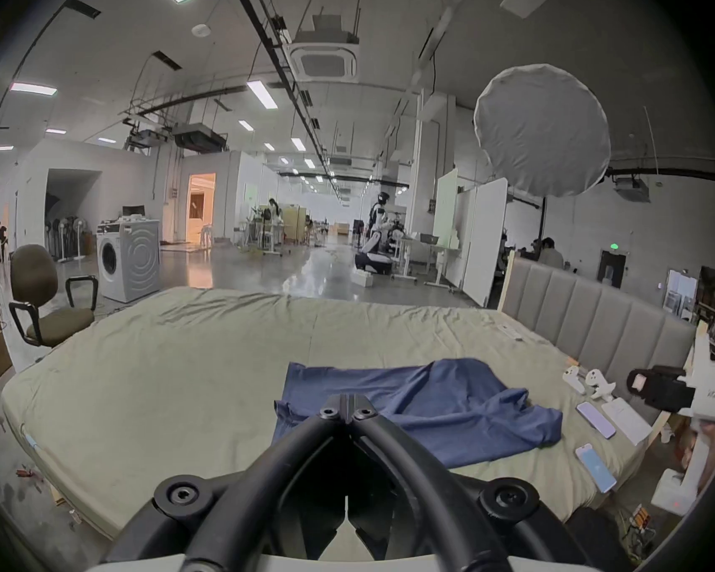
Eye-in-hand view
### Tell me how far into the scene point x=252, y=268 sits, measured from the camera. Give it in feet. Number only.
13.1

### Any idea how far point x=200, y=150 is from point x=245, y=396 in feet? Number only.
26.4

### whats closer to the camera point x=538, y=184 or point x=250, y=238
point x=538, y=184

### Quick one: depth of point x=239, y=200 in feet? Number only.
20.7

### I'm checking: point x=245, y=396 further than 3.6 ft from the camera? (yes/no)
No.

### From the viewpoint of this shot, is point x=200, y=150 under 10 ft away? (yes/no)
No.

